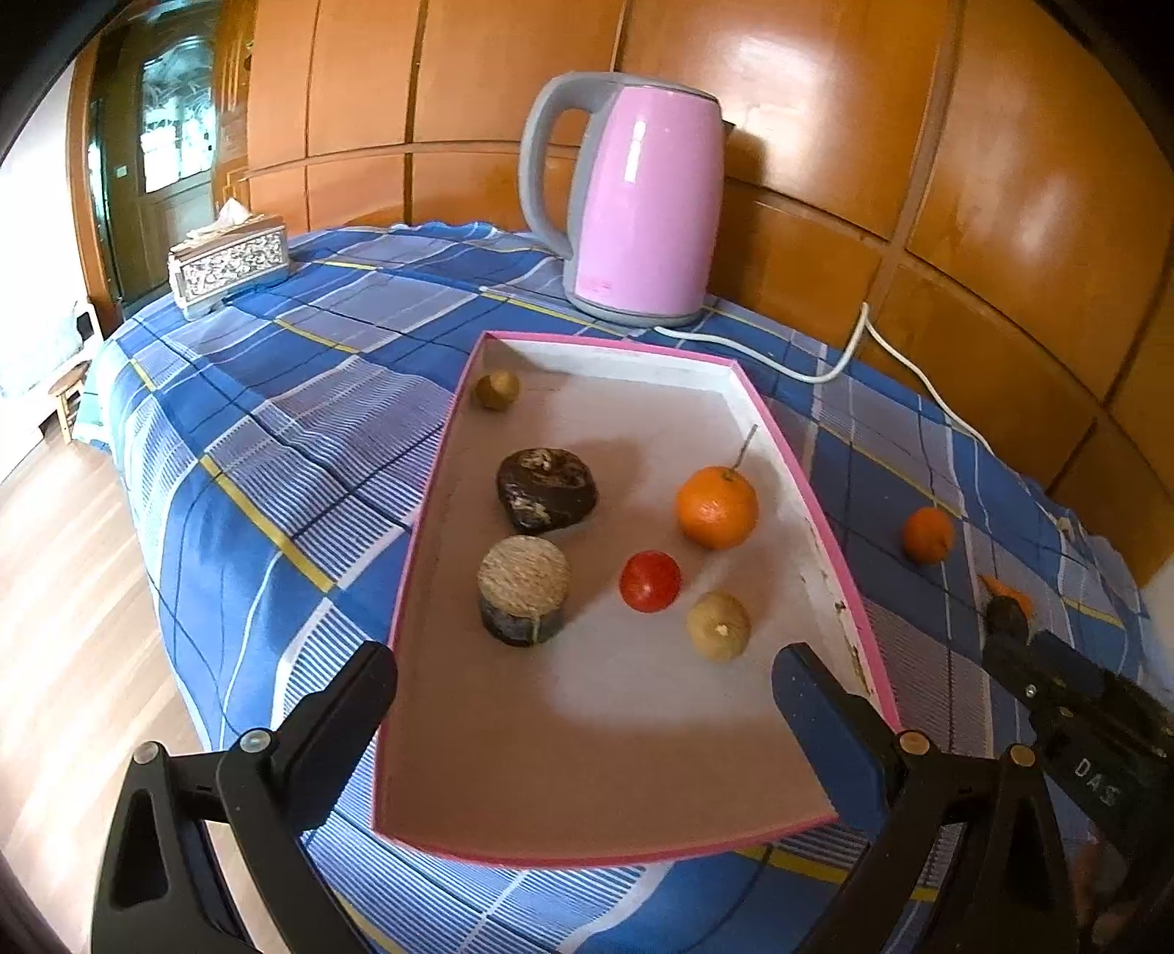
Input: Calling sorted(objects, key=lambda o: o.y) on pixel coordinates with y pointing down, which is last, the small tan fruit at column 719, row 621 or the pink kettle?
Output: The small tan fruit.
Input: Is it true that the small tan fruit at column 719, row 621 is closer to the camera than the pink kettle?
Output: Yes.
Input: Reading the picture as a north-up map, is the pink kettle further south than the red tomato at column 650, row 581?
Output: No.
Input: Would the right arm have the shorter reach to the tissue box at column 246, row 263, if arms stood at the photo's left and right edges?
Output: No.
